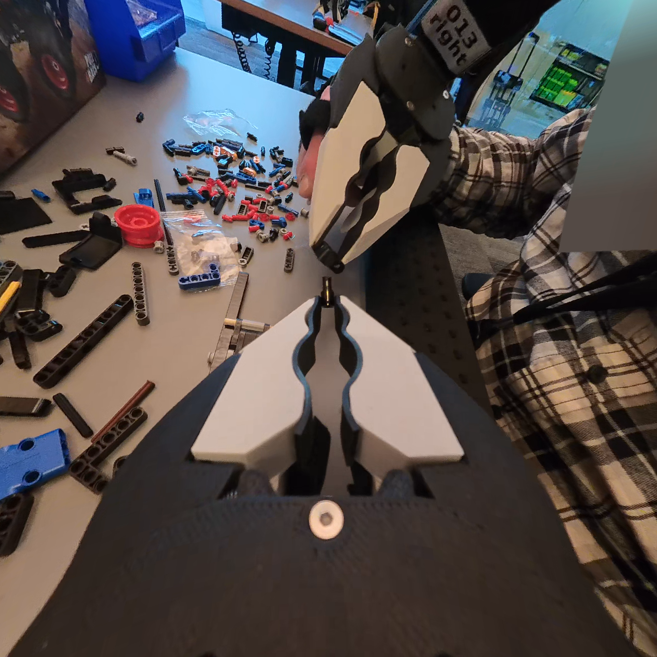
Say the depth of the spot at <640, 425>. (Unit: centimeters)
15.6cm.
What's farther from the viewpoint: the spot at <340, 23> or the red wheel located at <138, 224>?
The spot at <340, 23>.
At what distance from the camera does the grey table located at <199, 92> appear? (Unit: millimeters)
423mm.
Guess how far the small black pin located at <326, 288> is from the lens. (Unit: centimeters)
14.8cm.
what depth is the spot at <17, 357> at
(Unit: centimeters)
15.4cm.
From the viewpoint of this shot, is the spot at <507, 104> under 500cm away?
Yes.
